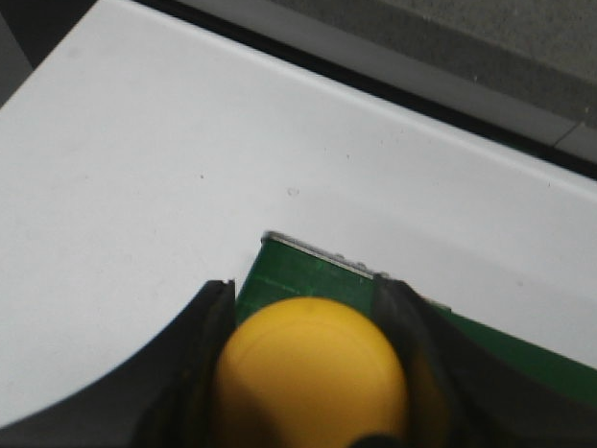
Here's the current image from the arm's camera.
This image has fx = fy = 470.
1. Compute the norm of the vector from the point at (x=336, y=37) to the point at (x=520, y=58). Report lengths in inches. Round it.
Roughly 5 in.
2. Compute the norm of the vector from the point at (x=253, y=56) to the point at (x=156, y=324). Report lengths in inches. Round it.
Roughly 9 in.
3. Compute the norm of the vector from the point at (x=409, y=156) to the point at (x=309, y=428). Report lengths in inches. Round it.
Roughly 13 in.
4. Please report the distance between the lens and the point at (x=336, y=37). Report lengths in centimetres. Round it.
Roughly 37 cm.
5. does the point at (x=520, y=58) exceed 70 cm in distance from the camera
No.
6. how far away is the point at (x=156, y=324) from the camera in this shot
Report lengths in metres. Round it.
Roughly 0.31 m.
